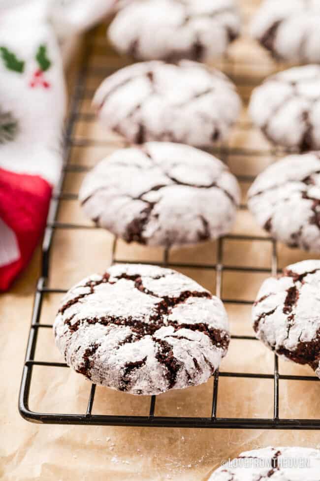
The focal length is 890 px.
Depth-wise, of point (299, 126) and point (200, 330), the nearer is point (200, 330).
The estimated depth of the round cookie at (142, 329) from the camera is 32.5 centimeters.
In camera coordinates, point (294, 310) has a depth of 33.2 centimeters.
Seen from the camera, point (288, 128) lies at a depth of 40.7 centimeters.
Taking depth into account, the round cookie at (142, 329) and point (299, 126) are 13.6 centimeters apart.
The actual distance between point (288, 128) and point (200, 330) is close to 12.3 centimeters.
